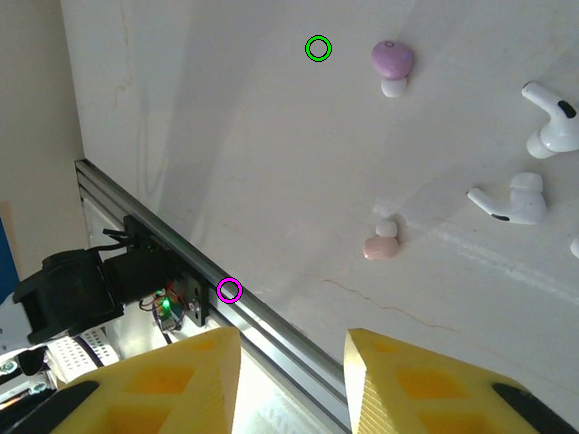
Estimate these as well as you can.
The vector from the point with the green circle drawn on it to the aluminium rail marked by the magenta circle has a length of 25.0 centimetres.
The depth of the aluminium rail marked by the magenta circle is 37.0 centimetres.
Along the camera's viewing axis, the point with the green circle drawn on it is 21.4 centimetres out.
